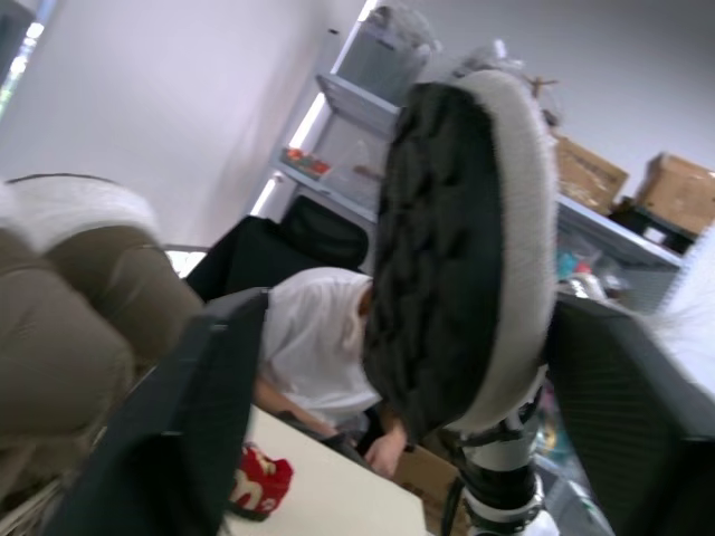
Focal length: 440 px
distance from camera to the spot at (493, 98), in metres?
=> 0.088 m
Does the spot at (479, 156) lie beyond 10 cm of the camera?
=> nope
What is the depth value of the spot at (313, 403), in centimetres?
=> 101.4 cm
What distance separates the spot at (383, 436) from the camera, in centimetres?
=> 104.3 cm
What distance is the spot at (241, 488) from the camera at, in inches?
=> 20.0 in
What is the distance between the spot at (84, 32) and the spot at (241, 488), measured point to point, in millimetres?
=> 943 mm
